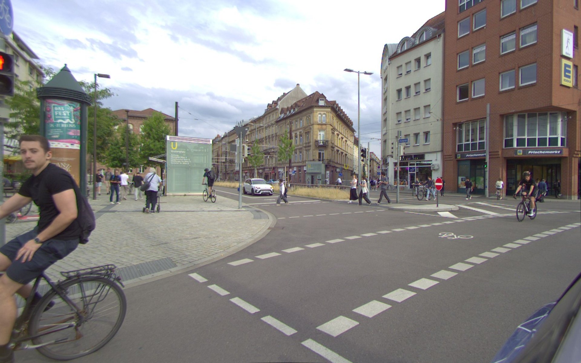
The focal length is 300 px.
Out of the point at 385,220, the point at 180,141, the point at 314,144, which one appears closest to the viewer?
the point at 385,220

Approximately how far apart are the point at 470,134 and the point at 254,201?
91.0ft

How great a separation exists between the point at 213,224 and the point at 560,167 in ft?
128

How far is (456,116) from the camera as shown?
3150 cm

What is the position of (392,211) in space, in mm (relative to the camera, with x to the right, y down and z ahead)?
(4915, 1475, 13885)

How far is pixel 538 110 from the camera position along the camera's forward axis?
26.5m

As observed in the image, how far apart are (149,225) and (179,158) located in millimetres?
14649

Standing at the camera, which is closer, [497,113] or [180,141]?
[180,141]

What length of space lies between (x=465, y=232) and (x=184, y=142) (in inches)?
790

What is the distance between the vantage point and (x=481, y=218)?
11039 millimetres

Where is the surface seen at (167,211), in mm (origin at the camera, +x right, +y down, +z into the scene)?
(-5167, 1389, 13009)

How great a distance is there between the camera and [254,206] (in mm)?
16763

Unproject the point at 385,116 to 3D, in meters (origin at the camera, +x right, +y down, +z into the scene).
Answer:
(14.28, -8.50, 43.16)

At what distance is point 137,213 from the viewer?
12.0m

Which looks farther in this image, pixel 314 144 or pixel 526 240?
pixel 314 144

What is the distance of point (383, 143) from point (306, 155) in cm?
2019

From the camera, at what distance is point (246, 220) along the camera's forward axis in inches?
435

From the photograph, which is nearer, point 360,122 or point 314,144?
point 360,122

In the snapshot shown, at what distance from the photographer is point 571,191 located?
25.9 meters

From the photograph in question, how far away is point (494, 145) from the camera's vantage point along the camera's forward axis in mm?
28017

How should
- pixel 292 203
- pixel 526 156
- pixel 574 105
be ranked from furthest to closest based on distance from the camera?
pixel 526 156, pixel 574 105, pixel 292 203

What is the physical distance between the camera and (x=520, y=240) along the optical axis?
7363 millimetres

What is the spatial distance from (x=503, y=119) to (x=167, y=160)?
1163 inches
